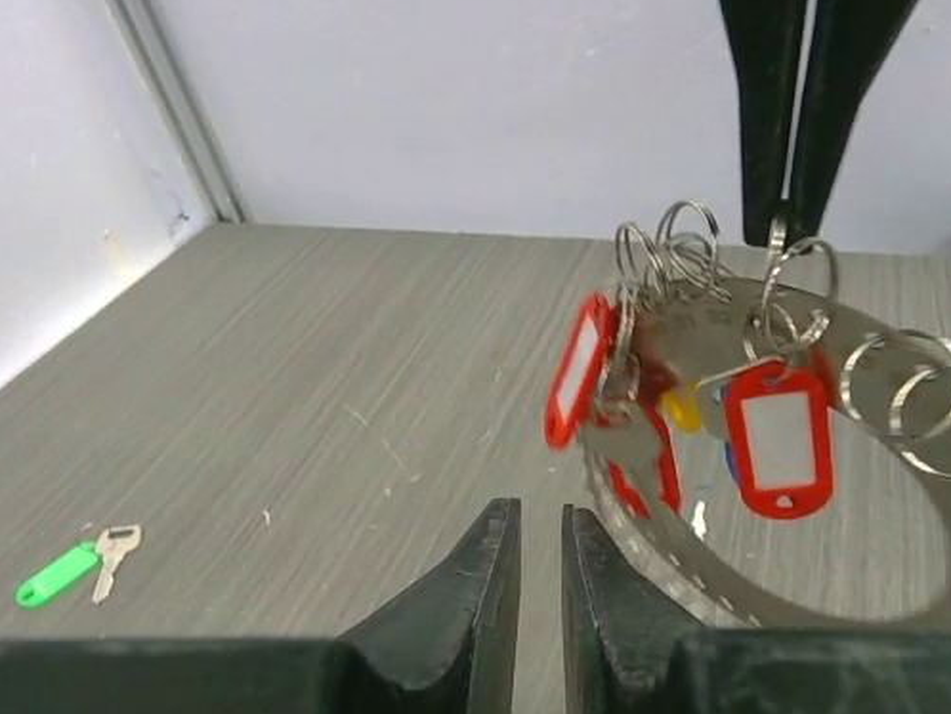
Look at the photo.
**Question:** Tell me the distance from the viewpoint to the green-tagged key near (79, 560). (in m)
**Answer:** 0.428

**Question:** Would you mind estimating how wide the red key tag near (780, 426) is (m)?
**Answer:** 0.021

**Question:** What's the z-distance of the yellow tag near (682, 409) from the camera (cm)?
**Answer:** 18.0

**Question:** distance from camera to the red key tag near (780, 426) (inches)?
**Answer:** 6.5

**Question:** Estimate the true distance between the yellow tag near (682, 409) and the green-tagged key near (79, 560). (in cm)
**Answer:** 40.0

